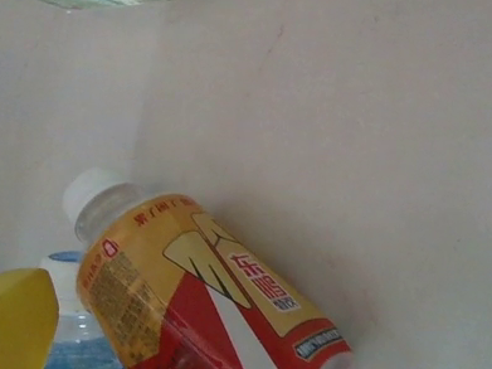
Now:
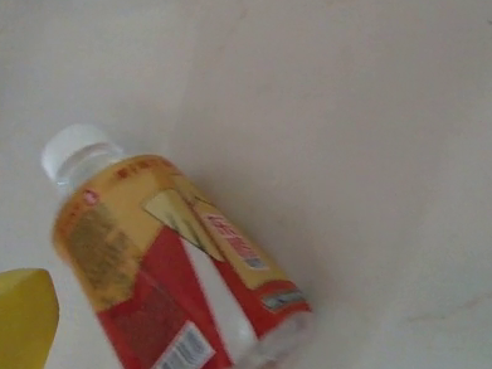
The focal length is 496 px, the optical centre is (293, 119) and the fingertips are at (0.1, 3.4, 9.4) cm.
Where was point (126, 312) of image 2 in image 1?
out of view
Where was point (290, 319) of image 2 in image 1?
[326, 364]
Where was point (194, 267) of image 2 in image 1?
[219, 317]
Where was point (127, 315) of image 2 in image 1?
out of view
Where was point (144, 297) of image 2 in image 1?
[170, 353]
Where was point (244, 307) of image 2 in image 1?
[275, 359]
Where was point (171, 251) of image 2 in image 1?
[195, 300]
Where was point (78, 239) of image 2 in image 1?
[101, 293]
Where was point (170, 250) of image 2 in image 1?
[194, 300]
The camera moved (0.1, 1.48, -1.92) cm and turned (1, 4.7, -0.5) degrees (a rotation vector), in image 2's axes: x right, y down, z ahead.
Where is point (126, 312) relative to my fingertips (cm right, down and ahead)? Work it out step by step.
Match in image 1: out of view, so can't triangulate
Depth ≈ 16.3 cm
Right of the camera = (x - centre x) · depth / focal length = (126 - 293) · 16.3 / 496 = -5.5 cm
Down from the camera = (y - centre y) · depth / focal length = (312 - 119) · 16.3 / 496 = 6.3 cm
Offset = (right, down, depth) - fingertips = (-5.5, 6.3, 16.3) - (0.1, 3.4, 9.4) = (-5.6, 2.9, 6.9) cm
Between the fingers? no
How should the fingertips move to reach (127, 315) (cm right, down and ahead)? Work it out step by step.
Match in image 1: out of view, so can't triangulate
Depth ≈ 16.2 cm
Right of the camera = (x - centre x) · depth / focal length = (127 - 293) · 16.2 / 496 = -5.4 cm
Down from the camera = (y - centre y) · depth / focal length = (315 - 119) · 16.2 / 496 = 6.4 cm
Offset = (right, down, depth) - fingertips = (-5.4, 6.4, 16.2) - (0.1, 3.4, 9.4) = (-5.5, 3.0, 6.8) cm
Between the fingers? no
